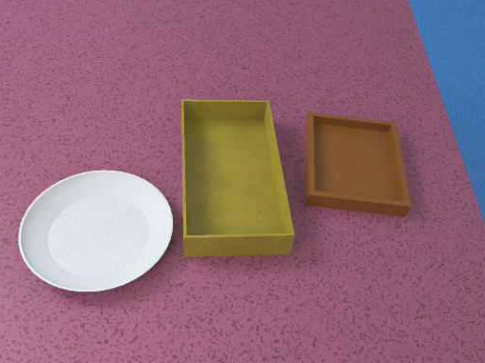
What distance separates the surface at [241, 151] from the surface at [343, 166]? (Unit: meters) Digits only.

0.164

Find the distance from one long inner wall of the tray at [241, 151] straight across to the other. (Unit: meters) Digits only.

0.137

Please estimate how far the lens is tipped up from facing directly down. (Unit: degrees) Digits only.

42

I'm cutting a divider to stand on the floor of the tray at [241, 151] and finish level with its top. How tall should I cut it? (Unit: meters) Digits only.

0.041

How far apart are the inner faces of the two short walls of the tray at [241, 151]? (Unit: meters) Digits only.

0.265

